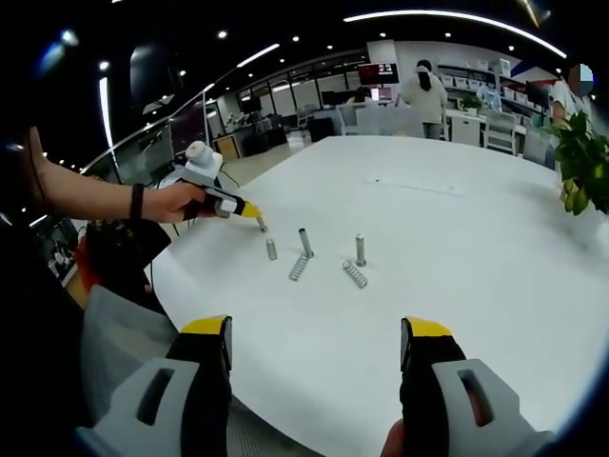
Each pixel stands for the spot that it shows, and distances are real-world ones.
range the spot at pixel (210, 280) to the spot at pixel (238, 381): 0.218 metres
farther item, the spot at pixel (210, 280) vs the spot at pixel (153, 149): The spot at pixel (153, 149)
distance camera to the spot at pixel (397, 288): 0.267 metres
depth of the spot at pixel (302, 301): 0.286 metres
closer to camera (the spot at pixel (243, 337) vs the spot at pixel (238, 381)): The spot at pixel (238, 381)
